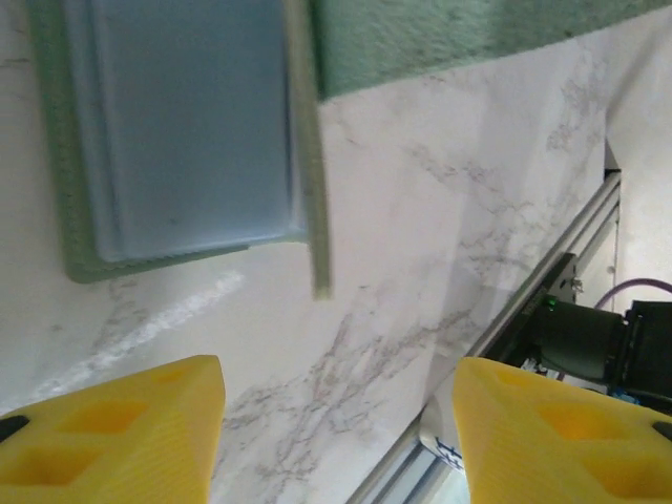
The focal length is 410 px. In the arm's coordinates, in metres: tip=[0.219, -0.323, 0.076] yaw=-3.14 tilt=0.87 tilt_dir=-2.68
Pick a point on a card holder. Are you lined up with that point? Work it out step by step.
Card holder: at (180, 126)
Where the gripper would land, going straight down: (201, 313)
Gap right in the image ≈ -0.010 m
Gap up in the image ≈ 0.060 m
Image right, in the arm's axes = (cos(yaw), sin(yaw)) = (cos(-3.14), sin(-3.14)) = (-1.000, -0.002)
Image up, in the arm's axes = (-sin(yaw), cos(yaw)) = (0.002, -1.000)
Move = gap right * image right + gap up * image up = -0.010 * (-1.000, -0.002) + 0.060 * (0.002, -1.000) = (0.010, -0.060) m
Goal = tip + move = (0.219, -0.323) + (0.010, -0.060) = (0.229, -0.383) m
Length of the move = sqrt(0.010^2 + (-0.060)^2) = 0.061 m
Lined up (within 0.02 m)? 0.061 >= 0.02, so no
